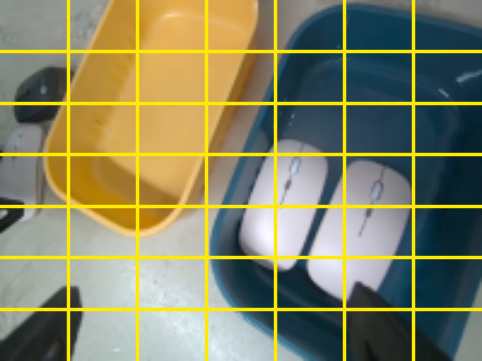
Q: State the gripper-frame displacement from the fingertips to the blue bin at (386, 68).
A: right by 16.3 cm, up by 2.6 cm, forward by 21.8 cm
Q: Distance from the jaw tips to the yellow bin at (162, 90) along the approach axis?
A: 27.1 cm
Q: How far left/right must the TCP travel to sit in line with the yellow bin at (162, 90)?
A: left by 6.3 cm
